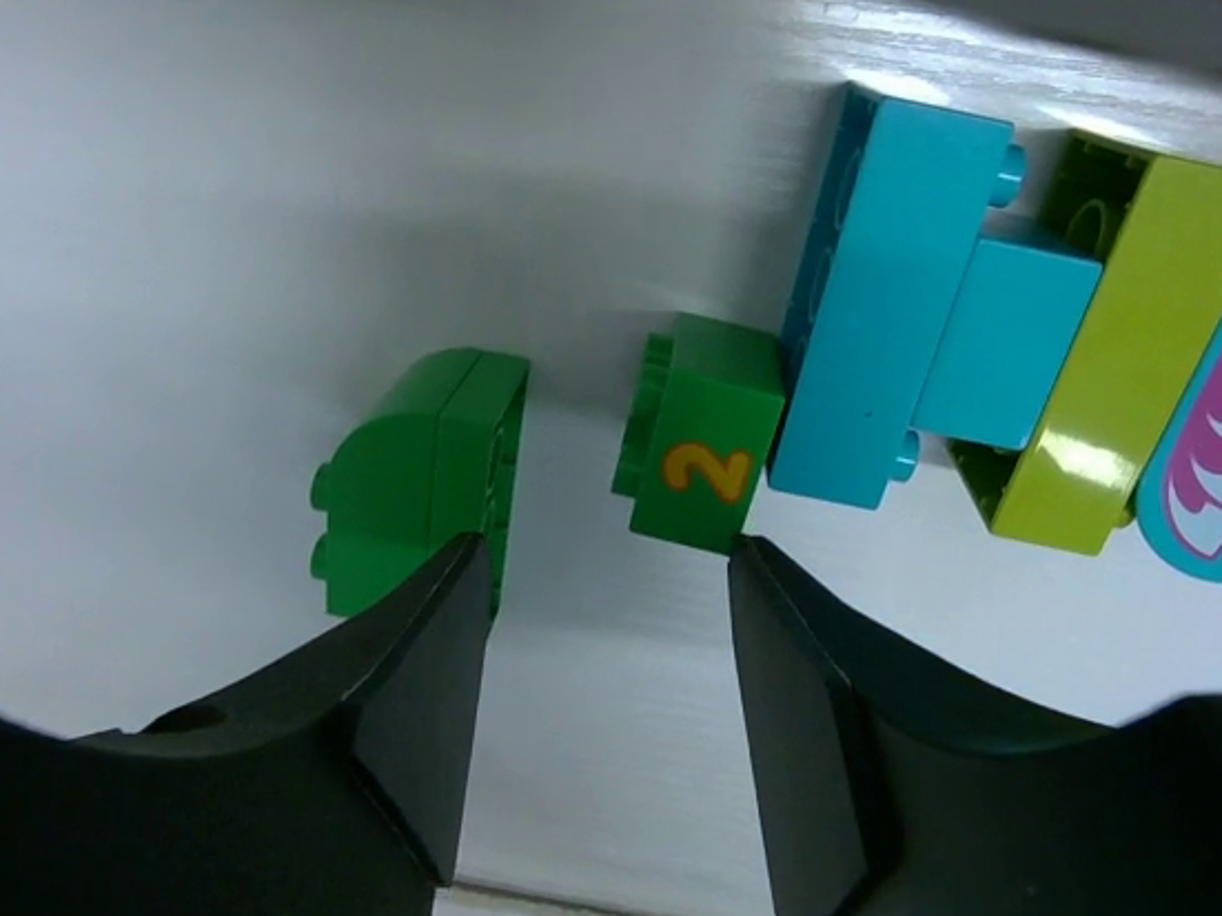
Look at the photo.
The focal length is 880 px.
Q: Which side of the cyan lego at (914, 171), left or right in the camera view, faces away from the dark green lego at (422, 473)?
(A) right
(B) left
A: A
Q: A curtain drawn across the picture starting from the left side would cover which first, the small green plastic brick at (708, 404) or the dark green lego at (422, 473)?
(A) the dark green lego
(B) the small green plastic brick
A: A
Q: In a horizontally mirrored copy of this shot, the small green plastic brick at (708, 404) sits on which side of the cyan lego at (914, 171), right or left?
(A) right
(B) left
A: A
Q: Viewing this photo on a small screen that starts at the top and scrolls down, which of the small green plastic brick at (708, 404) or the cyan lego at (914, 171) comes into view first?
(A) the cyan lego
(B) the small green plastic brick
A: A
